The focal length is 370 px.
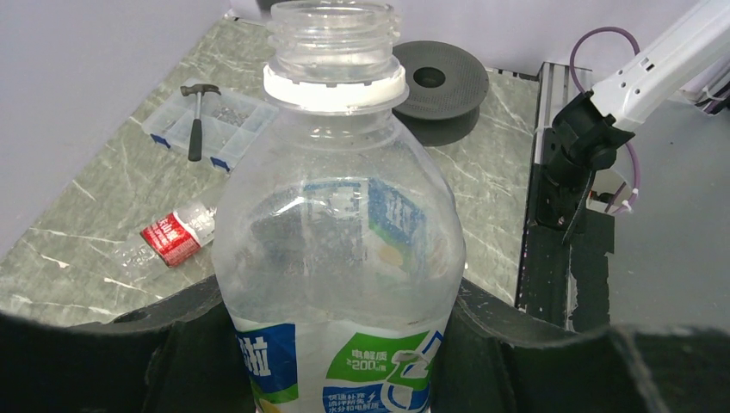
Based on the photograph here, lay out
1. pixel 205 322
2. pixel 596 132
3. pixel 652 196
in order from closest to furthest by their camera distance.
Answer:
pixel 205 322 < pixel 596 132 < pixel 652 196

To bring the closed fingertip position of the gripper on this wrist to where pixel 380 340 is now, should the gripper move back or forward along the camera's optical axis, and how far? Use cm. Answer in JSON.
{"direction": "back", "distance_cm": 6.7}

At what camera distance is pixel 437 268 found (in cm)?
8.3

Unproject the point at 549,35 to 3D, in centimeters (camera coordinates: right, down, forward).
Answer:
(35.7, -33.3, 70.7)

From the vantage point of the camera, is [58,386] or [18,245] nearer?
[58,386]

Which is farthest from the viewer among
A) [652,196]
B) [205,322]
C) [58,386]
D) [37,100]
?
[652,196]

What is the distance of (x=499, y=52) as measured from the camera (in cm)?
76.5

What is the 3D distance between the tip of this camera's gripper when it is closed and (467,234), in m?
0.429

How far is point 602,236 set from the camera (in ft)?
1.775

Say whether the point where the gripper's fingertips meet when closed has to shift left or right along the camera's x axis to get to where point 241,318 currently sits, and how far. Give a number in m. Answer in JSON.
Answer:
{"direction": "left", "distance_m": 0.022}

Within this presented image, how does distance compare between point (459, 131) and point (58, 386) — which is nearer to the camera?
point (58, 386)

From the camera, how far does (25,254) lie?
53.0 cm

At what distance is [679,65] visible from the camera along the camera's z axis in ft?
1.250

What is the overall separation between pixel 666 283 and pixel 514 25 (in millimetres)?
516

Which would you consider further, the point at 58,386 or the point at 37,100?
the point at 37,100

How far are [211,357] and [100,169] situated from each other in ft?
2.210

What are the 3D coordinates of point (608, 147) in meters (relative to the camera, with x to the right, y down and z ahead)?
(0.314, -0.079, 0.474)

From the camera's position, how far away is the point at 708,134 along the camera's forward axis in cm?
64.9

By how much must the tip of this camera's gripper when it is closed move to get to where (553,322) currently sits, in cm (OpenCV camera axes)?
(25.1, 13.0, 32.9)

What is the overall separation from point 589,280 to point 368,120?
538 mm

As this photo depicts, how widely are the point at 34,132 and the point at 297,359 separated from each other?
657 millimetres

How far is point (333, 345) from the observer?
0.084m

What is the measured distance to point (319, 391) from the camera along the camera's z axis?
0.296 feet

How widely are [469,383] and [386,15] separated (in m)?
0.076

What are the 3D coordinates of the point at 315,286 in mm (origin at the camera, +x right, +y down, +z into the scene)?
(-10, 16, 78)

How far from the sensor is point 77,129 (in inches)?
23.15

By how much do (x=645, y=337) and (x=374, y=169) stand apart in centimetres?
5.3
